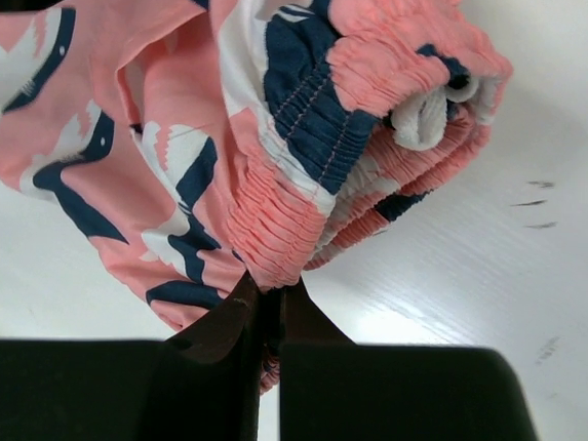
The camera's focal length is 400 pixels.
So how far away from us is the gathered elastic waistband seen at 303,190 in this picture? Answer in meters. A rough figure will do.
0.11
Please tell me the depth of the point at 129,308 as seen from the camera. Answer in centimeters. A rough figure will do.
30
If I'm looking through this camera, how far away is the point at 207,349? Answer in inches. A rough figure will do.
3
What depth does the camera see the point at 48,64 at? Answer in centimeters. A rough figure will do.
22
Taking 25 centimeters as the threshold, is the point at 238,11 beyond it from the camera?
nope
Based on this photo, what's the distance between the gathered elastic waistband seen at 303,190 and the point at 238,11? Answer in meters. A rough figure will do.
0.06
